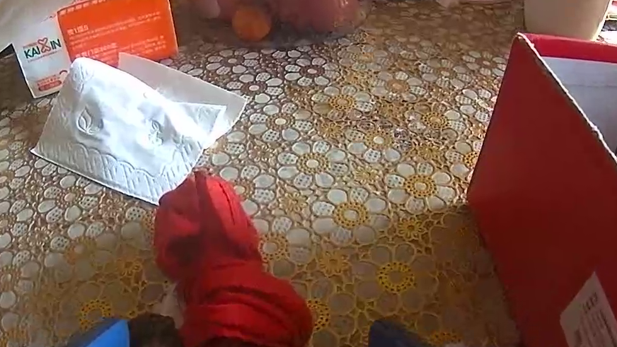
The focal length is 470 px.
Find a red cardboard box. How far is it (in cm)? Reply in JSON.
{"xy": [559, 240], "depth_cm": 15.0}
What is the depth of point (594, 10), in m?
0.308
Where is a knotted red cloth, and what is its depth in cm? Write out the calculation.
Location: (219, 265)
Opposite edges: (180, 336), (302, 297)
Apparent size = √((302 - 180)² + (336 - 297)²) = 128 px
True size ≈ 4.7 cm
Depth = focal length · true size / apparent size = 470 · 4.7 / 128 = 17.3 cm
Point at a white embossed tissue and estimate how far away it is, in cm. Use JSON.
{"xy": [137, 132], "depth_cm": 29.1}
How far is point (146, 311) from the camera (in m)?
0.218
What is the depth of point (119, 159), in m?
0.284
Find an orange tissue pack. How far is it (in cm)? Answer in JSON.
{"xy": [111, 22], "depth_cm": 32.3}
